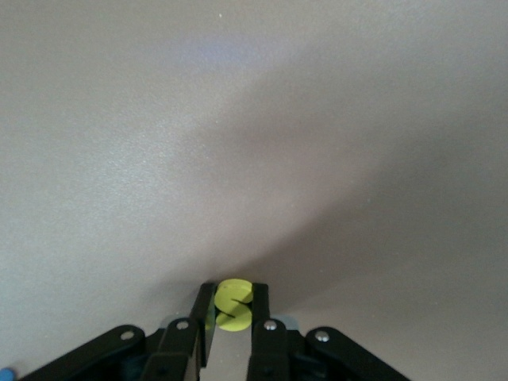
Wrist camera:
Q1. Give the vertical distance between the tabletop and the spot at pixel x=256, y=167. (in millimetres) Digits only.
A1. 0

